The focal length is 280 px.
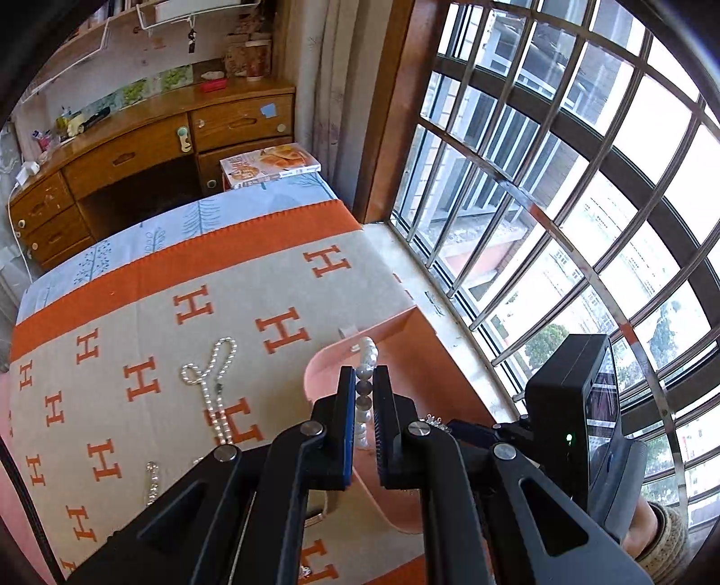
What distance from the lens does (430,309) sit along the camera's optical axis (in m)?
0.776

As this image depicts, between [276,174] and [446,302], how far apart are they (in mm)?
589

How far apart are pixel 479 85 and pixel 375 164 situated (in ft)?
1.279

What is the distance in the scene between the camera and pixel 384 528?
0.187 meters

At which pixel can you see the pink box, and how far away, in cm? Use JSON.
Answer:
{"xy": [419, 360], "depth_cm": 28.2}

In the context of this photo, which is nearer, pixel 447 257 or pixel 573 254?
pixel 573 254

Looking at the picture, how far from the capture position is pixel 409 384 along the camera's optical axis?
270 millimetres

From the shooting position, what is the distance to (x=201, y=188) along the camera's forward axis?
0.798 m

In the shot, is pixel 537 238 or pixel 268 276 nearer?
pixel 268 276

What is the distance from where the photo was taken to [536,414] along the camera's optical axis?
96 mm

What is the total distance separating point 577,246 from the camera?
37.9 centimetres

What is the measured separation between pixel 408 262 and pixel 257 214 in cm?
57.8

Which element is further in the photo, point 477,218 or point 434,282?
point 434,282

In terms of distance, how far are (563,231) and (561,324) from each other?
19.1cm

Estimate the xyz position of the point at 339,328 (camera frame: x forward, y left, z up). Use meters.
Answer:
(0.296, 0.020, -0.025)

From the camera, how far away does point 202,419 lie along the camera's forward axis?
218mm

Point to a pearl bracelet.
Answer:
(366, 387)

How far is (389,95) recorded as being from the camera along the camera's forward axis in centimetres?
55.6

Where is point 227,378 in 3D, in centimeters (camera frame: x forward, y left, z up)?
(24.6, 13.0, -7.3)
